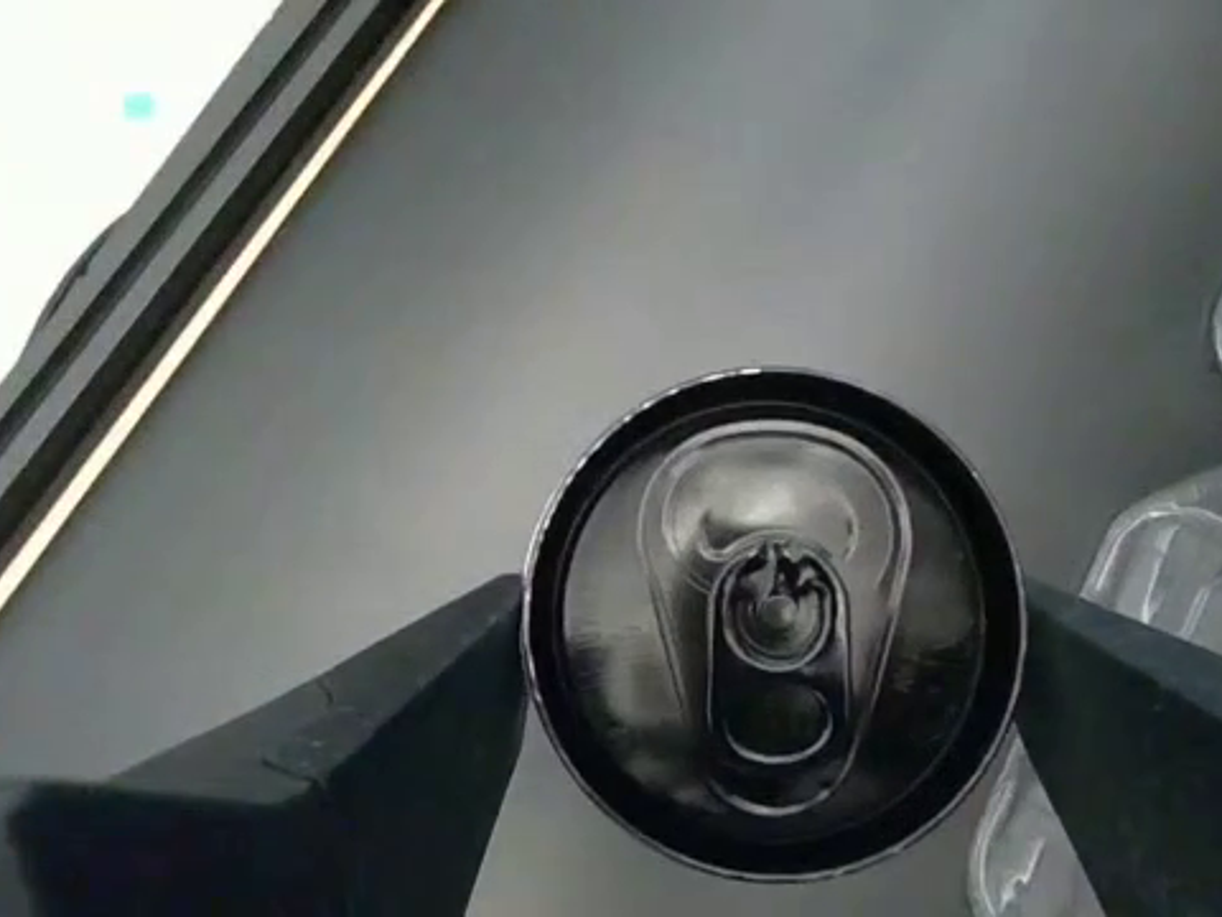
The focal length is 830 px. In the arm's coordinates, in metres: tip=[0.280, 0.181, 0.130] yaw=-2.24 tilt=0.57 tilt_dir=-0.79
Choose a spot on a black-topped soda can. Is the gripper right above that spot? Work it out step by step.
Black-topped soda can: pixel (772, 607)
Spot straight below the gripper: (783, 611)
Offset right in the image ≈ -0.004 m
Offset up in the image ≈ 0.000 m
Image right, in the arm's axes = (cos(yaw), sin(yaw)) = (cos(-2.24), sin(-2.24)) = (-0.620, -0.784)
Image up, in the arm's axes = (-sin(yaw), cos(yaw)) = (0.784, -0.620)
Move = offset right × image right + offset up × image up = -0.004 × (-0.620, -0.784) + 0.000 × (0.784, -0.620) = (0.002, 0.003) m
Goal = tip + move = (0.280, 0.181) + (0.002, 0.003) = (0.282, 0.184) m
Distance to move = √(0.002² + 0.003²) = 0.004 m
Lined up (within 0.02 m)? 0.004 < 0.02, so yes
